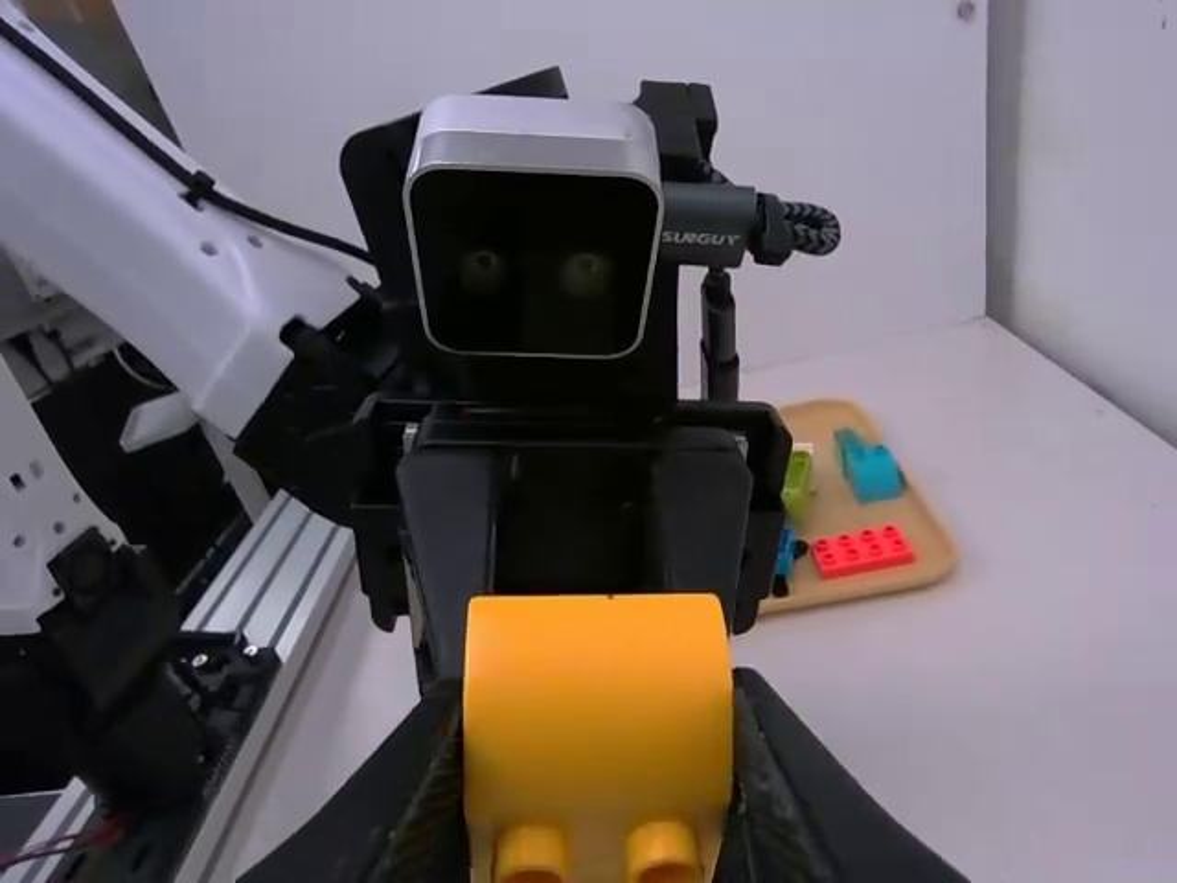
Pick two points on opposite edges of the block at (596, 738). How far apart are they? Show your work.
Physical size ≈ 3.1 cm
Endpoints: (464, 738), (734, 738)
Size in pixels = 734 − 464 = 270 px
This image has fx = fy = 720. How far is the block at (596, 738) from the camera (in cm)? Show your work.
Depth = focal length × physical size / size in pixels = 720 × 3.1 / 270 = 8.3 cm
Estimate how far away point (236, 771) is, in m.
0.44
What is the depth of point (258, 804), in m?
0.45
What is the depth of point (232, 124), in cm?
69.8
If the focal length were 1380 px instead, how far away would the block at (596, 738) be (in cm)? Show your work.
Depth = focal length × physical size / size in pixels = 1380 × 3.1 / 270 = 15.8 cm
